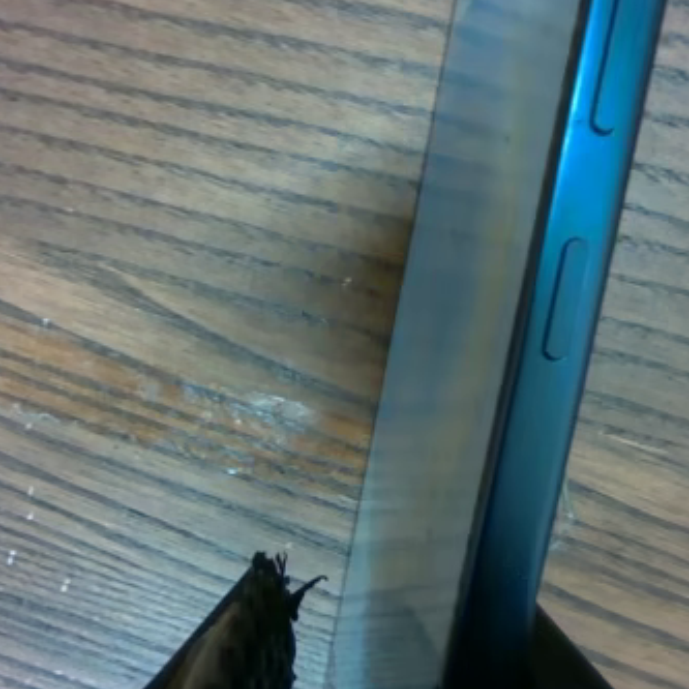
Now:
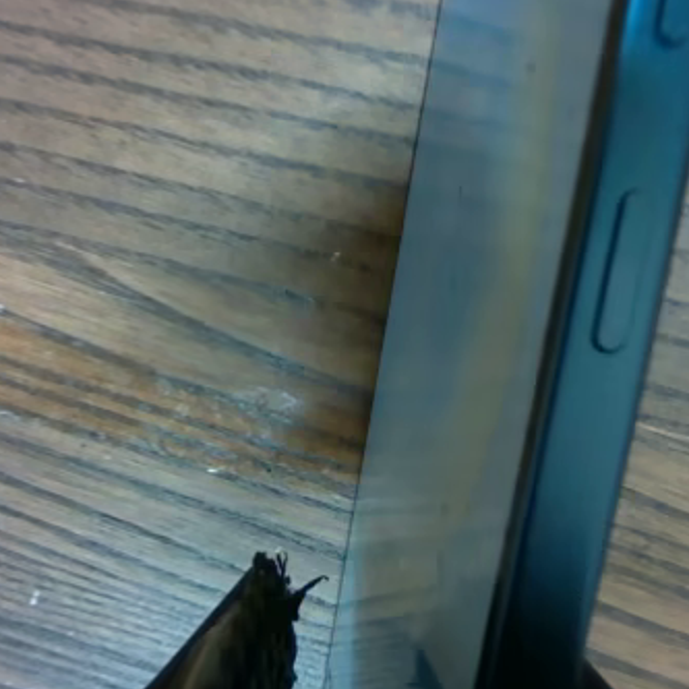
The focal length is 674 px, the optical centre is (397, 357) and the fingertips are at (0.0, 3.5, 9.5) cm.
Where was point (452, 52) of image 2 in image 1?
[452, 108]
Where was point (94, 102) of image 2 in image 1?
[137, 142]
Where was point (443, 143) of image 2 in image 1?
[442, 187]
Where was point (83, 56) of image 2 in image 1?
[129, 103]
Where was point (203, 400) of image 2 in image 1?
[225, 408]
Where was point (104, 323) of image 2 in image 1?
[138, 337]
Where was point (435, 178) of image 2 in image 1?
[435, 217]
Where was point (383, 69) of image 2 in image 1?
[392, 119]
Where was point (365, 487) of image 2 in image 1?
[368, 489]
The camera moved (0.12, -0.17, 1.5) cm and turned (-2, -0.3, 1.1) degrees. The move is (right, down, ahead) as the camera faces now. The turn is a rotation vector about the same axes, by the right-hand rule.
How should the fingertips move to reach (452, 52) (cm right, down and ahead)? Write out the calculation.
Same point in image 1: (452, 108)
Lens distortion: small
Corrected for the turn = (452, 108) rotated by (2, 0.3, -1.1) degrees = (451, 80)
Disparity in y = 80 - 52 = 28 px
Pixels from centre = 80 - 357 = -277 px
Depth = (focal length × move down - pixels from centre × move ahead) / disparity = (674 × (-0.17) - (-277) × 1.5) / 28 = (-114.58 - (-415.5)) / 28 = 300.92 / 28 = 10.7 cm
Right of the camera = (x - centre x) × depth / focal length = (452 - 397) × 10.7 / 674 = 0.9 cm
Down from the camera = (y - centre y) × depth / focal length = (52 - 357) × 10.7 / 674 = -4.8 cm
From the fingertips = (right, down, depth) - fingertips = (0.9, -4.8, 10.7) - (0.0, 3.5, 9.5) = (0.9, -8.3, 1.2) cm
Would closing now pinch that exact spot? no
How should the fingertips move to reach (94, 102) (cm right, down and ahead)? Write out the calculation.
Same point in image 1: (137, 142)
Lens distortion: small
Corrected for the turn = (137, 142) rotated by (2, 0.3, -1.1) degrees = (134, 121)
Disparity in x = 134 - 94 = 40 px
Pixels from centre = 134 - 397 = -263 px
Depth = (focal length × move right - pixels from centre × move ahead) / disparity = (674 × 0.12 - (-263) × 1.5) / 40 = (80.88 - (-394.5)) / 40 = 475.38 / 40 = 11.9 cm
Right of the camera = (x - centre x) × depth / focal length = (94 - 397) × 11.9 / 674 = -5.3 cm
Down from the camera = (y - centre y) × depth / focal length = (102 - 357) × 11.9 / 674 = -4.5 cm
From the fingertips = (right, down, depth) - fingertips = (-5.3, -4.5, 11.9) - (0.0, 3.5, 9.5) = (-5.3, -8.0, 2.4) cm
Would closing now pinch that exact spot? no
